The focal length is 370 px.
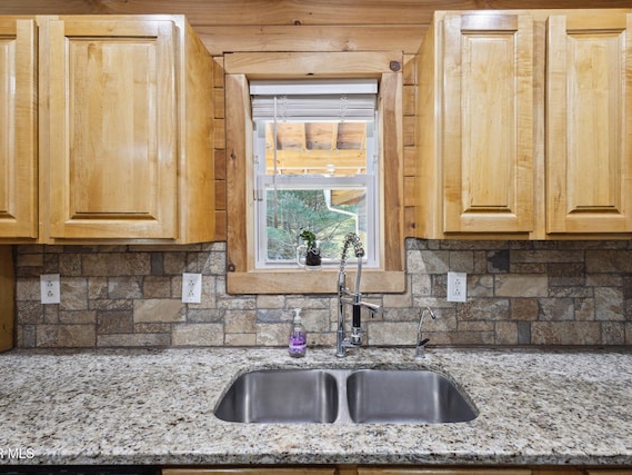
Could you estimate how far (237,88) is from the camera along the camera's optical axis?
5.56 feet

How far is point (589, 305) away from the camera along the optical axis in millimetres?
1616

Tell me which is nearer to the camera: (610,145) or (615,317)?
(610,145)

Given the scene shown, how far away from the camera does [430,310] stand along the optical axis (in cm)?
152

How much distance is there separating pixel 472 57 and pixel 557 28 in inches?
12.6

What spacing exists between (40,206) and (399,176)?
1416 millimetres

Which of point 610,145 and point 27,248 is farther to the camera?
point 27,248

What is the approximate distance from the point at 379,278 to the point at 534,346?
2.49ft

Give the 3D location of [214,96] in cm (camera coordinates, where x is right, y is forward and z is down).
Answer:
(-45, 170, -64)

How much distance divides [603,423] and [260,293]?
1280 millimetres

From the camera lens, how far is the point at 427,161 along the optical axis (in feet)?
4.77

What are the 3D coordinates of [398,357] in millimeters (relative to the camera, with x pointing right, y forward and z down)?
(342, 1521, 497)

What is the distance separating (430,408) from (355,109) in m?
1.36

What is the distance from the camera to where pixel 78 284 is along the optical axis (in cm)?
171

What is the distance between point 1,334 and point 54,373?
450mm

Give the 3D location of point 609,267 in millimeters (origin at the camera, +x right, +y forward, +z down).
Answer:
(1323, 1615, 135)

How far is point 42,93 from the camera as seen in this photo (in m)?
1.37

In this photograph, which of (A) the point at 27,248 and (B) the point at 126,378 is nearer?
(B) the point at 126,378

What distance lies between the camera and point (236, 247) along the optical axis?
67.0 inches

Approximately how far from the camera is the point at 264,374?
1.50 meters

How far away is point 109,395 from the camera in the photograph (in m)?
1.24
